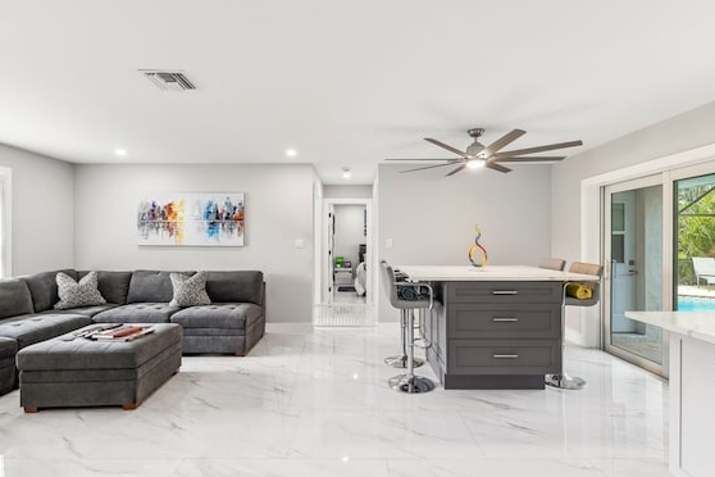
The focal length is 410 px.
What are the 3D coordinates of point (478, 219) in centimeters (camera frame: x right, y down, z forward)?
(167, -26, 566)

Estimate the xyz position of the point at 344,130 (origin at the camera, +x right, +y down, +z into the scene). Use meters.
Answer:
(-0.13, -1.06, 3.98)

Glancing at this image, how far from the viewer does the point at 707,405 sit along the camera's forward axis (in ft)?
5.88

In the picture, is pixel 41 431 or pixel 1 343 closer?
pixel 41 431

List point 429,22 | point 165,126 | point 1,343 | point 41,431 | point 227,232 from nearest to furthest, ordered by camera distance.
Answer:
1. point 429,22
2. point 41,431
3. point 1,343
4. point 165,126
5. point 227,232

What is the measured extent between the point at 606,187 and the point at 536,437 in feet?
10.8

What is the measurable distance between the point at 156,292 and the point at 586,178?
5.35 m

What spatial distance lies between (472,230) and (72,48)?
4745mm

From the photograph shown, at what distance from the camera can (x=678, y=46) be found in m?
2.26

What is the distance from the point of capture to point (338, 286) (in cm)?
1029

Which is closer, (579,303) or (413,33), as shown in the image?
(413,33)

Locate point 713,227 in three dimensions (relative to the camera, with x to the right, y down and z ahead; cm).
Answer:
(283, -9, 328)

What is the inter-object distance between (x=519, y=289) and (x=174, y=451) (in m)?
2.71

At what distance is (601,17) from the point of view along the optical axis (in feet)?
6.41

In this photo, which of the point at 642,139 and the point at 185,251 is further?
the point at 185,251

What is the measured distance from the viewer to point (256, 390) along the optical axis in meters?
3.35

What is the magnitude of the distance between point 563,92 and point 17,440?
4275mm

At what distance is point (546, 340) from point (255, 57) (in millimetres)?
3015

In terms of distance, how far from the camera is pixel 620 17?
1953mm

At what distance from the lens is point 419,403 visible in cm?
310

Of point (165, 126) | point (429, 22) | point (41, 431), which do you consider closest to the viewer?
point (429, 22)

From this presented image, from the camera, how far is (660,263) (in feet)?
12.6

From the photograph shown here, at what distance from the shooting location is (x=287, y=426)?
2.69 metres
